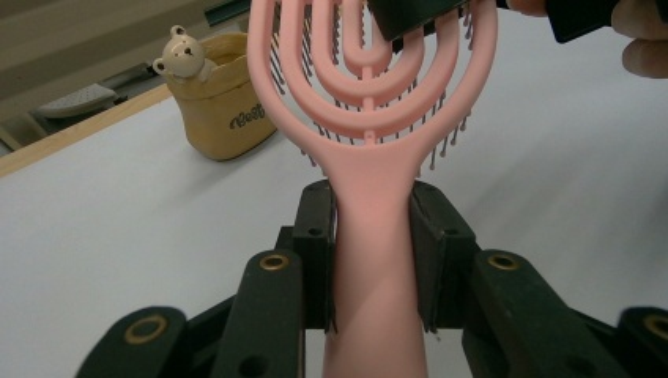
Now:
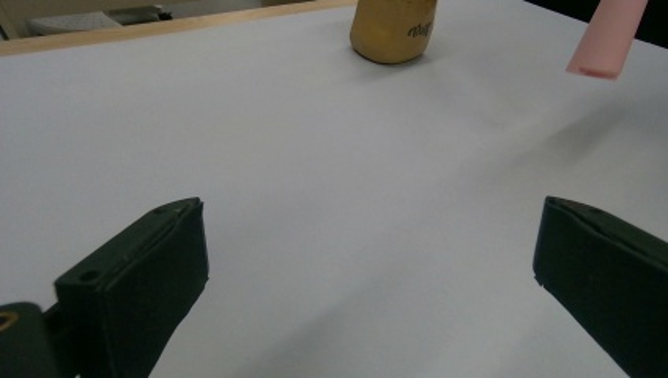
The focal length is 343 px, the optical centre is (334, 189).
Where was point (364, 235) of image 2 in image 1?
out of view
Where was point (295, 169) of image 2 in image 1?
out of view
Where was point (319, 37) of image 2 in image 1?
[171, 133]
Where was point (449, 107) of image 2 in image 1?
[277, 218]
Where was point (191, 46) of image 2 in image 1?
[26, 188]
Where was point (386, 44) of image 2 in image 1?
[213, 144]
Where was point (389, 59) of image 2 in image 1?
[226, 156]
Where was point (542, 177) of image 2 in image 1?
hidden
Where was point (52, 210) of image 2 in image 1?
out of view
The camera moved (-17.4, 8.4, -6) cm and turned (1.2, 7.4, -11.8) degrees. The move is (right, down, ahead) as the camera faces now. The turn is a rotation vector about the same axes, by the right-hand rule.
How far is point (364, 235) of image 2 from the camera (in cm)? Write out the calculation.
In image 1: out of view, so can't triangulate
Depth ≈ 18.7 cm
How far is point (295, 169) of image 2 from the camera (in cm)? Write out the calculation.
In image 1: out of view, so can't triangulate
Depth ≈ 22.0 cm
